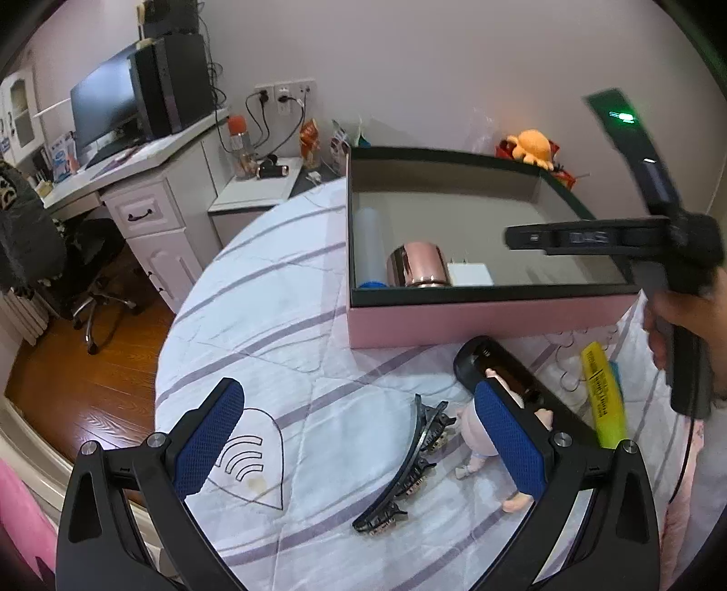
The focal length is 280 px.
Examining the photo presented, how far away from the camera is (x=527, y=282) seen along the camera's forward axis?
9.16 inches

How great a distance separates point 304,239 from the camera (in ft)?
0.89

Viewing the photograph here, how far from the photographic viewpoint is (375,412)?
6.44 inches

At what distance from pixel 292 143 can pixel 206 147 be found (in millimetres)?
372

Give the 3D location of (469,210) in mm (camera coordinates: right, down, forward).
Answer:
(136, -106, 306)

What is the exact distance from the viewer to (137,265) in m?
1.29

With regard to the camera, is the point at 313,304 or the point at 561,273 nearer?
the point at 313,304

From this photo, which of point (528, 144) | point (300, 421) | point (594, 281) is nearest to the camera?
point (300, 421)

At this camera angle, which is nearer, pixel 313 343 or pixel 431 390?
pixel 431 390

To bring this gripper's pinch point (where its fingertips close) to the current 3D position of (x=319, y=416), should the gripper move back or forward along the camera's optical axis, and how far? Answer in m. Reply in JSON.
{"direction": "forward", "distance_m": 0.030}

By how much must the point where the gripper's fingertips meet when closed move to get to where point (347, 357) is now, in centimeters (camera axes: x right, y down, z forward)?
(-0.6, 0.5, 5.8)

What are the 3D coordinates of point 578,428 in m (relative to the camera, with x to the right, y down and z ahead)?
(0.156, 0.091, 0.134)

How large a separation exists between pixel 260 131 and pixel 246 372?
1.12m

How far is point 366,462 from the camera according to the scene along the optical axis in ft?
0.47

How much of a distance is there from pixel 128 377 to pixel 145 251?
57.1 cm

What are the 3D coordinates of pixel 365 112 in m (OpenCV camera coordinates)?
(0.033, -0.731, 0.924)

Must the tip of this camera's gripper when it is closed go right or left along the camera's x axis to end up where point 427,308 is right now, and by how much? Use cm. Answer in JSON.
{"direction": "right", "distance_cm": 4.3}

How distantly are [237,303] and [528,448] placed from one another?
0.717ft

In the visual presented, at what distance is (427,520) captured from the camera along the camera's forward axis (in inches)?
4.62

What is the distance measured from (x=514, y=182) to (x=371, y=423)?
358mm

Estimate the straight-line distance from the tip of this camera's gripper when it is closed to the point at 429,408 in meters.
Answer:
0.06

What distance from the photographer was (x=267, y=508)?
0.12 m

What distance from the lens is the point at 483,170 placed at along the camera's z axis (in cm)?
31.5

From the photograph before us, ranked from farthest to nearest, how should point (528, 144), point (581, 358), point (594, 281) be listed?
point (528, 144), point (594, 281), point (581, 358)

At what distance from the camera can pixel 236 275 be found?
239 mm

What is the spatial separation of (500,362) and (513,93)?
3.946 feet

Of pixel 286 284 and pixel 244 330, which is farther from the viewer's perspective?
pixel 286 284
